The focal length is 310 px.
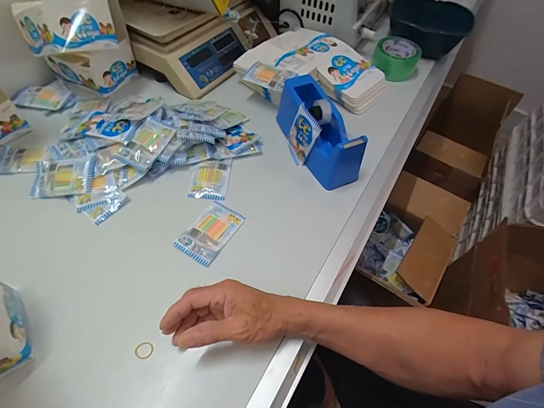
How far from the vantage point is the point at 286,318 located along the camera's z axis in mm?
350

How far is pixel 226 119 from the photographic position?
59.4 cm

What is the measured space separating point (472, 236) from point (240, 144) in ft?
3.477

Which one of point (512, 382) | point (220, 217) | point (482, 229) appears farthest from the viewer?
point (482, 229)

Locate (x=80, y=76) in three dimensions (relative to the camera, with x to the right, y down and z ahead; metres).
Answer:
(-0.389, -0.261, 0.624)

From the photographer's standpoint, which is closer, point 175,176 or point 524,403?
point 524,403

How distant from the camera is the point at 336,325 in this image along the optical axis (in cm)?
35.5

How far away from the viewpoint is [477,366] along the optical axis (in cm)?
31.9

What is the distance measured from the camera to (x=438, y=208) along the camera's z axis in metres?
1.015

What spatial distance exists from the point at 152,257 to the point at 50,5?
0.440 meters

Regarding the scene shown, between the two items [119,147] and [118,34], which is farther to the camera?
[118,34]

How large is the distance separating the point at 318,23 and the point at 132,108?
1.648 feet

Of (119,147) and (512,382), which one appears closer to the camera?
(512,382)

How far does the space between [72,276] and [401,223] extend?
95.2 centimetres

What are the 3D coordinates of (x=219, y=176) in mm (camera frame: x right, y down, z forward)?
(-92, -48, 534)

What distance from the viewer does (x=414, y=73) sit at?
30.66 inches

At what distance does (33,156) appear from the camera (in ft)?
1.766

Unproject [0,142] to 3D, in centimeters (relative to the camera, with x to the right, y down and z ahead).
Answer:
(-48.9, -11.1, 55.2)

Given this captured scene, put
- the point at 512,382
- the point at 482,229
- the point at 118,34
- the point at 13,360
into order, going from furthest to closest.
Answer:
the point at 482,229
the point at 118,34
the point at 13,360
the point at 512,382

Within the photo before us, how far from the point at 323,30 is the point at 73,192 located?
0.671 meters

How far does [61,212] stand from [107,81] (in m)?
0.307

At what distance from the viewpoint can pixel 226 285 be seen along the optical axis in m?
0.359

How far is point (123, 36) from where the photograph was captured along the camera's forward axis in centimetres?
62.0
